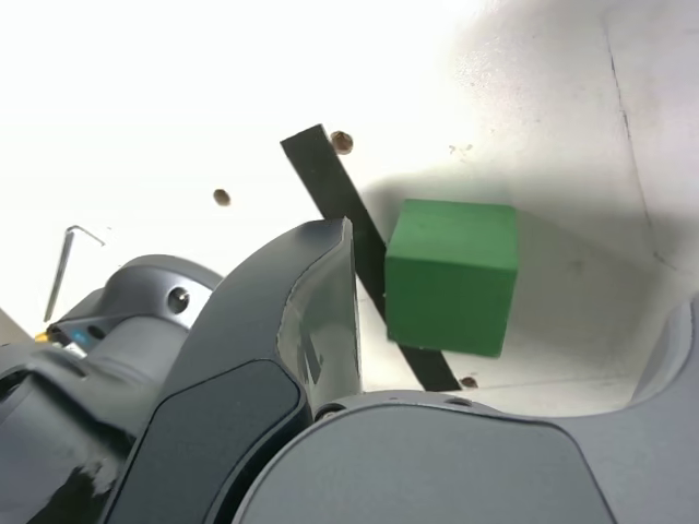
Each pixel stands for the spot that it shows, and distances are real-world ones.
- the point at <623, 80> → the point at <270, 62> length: 11.2 cm
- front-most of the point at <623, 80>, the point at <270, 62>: The point at <623, 80>
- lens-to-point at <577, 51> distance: 12.2 cm
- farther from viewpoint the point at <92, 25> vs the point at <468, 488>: The point at <92, 25>
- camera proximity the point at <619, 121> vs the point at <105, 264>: The point at <619, 121>
